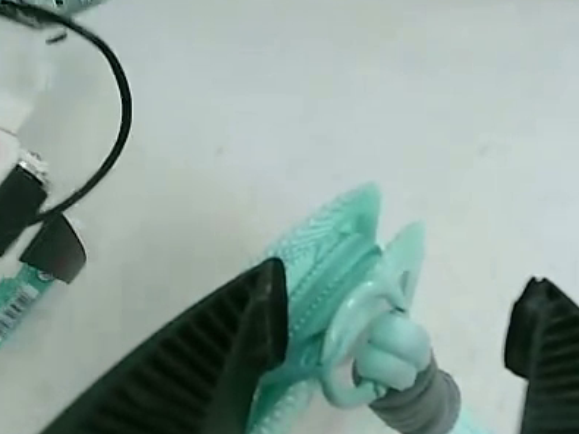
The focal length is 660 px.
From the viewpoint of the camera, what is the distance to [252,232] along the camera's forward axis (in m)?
0.33

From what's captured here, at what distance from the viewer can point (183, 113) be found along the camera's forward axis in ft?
1.20

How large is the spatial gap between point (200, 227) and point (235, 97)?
77 mm

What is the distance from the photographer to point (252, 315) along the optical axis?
0.12 meters

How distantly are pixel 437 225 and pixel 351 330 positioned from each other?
19.6cm

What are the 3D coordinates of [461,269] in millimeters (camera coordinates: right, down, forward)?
(80, 24, 311)

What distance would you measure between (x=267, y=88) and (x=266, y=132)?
2.7cm

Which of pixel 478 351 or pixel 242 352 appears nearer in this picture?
pixel 242 352

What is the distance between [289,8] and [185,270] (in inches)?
6.40

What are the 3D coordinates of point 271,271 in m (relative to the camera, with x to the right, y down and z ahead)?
(-0.003, 0.011, 0.131)

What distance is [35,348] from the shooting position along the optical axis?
332 millimetres

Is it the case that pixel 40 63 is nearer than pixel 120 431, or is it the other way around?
pixel 120 431

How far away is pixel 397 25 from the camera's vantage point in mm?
363

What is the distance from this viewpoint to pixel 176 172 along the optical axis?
35.3 centimetres

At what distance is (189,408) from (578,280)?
0.25m

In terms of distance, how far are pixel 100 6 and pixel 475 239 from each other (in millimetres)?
262

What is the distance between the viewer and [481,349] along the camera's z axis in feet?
0.98

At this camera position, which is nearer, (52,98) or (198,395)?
(198,395)

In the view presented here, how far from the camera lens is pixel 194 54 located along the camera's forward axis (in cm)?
37.7

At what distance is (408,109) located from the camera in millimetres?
343

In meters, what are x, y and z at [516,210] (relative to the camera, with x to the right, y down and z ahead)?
(0.108, -0.003, 0.315)
